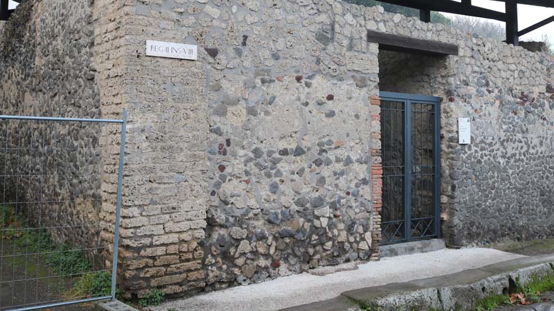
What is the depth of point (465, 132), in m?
7.695
